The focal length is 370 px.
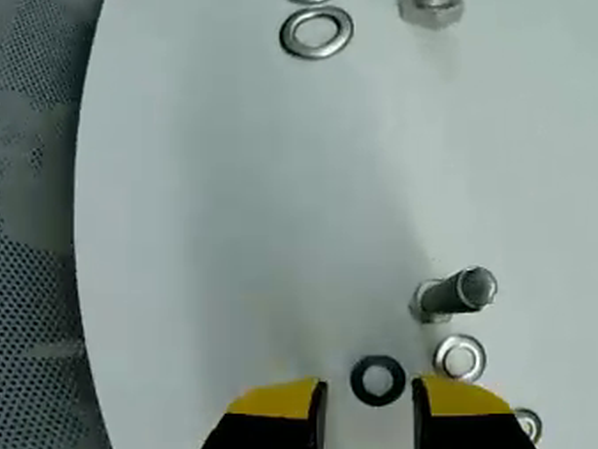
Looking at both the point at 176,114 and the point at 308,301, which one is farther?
the point at 176,114

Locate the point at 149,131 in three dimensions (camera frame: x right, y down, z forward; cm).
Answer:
(-7.3, -4.4, 16.8)

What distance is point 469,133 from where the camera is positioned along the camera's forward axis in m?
0.137

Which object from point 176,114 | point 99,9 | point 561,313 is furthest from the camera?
point 99,9

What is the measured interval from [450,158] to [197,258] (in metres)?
0.107

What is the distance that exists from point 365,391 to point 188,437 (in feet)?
0.242

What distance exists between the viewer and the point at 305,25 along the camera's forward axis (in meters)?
0.167

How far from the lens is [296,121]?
0.500 ft

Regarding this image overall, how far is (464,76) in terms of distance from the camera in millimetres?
143

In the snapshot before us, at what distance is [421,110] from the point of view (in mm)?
143

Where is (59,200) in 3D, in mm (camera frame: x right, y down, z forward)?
(-147, -13, 194)

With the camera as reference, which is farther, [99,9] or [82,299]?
[99,9]

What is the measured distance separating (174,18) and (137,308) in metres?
0.160

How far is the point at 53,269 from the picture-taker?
179mm

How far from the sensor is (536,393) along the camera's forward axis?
0.351 feet

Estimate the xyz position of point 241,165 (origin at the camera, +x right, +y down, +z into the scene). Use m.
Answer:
(-0.024, -0.024, 0.152)

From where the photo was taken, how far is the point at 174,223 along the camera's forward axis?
152 mm

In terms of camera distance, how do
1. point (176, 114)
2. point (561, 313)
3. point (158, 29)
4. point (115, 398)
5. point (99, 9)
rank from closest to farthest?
point (561, 313), point (115, 398), point (176, 114), point (158, 29), point (99, 9)

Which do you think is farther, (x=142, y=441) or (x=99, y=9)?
(x=99, y=9)

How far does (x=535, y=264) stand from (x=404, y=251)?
5.1cm

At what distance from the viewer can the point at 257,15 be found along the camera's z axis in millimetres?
175

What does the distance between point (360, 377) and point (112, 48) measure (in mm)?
225

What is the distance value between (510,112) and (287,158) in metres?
0.097
